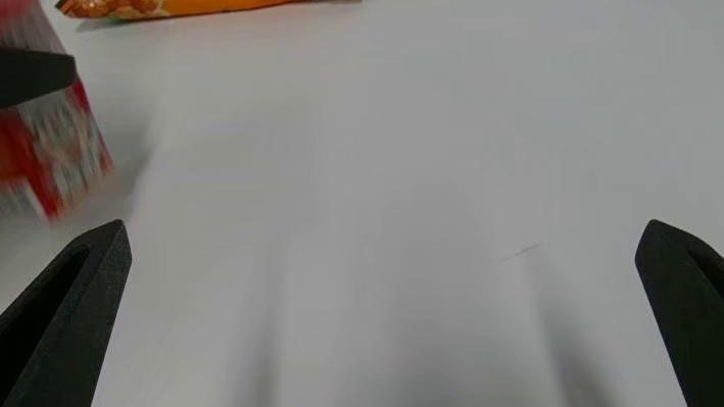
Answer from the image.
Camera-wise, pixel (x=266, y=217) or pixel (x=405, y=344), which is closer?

pixel (x=405, y=344)

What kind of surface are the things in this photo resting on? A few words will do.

A smooth, plain white surface

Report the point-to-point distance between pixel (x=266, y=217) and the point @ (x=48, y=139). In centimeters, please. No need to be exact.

9 cm

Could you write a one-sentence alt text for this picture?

Black gripper fingers over a white surface, with a blurry red-and-white package at the left and part of an orange packet at the top.

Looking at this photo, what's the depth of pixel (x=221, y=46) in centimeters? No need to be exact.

43 cm

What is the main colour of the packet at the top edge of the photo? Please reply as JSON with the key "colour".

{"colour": "orange"}

